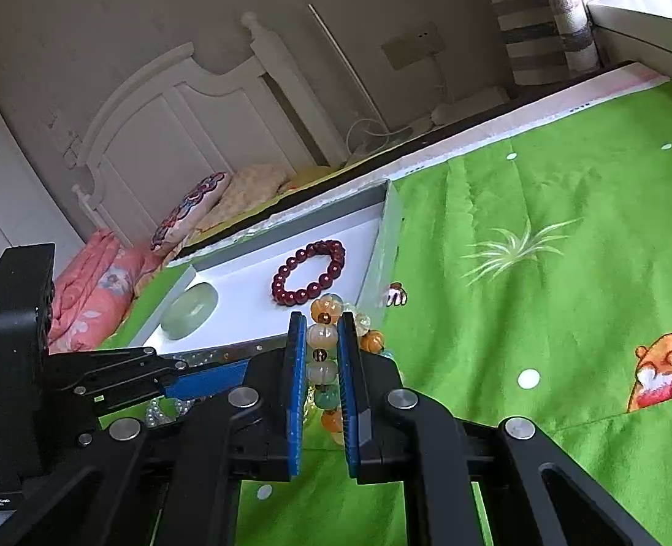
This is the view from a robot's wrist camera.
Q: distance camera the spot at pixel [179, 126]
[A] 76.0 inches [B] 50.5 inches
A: B
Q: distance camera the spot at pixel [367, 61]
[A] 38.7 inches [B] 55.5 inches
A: A
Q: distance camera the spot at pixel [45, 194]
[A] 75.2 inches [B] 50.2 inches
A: A
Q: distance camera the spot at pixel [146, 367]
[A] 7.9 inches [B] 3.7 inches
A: A
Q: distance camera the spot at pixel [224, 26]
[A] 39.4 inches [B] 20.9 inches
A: A
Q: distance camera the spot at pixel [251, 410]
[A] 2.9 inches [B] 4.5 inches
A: A
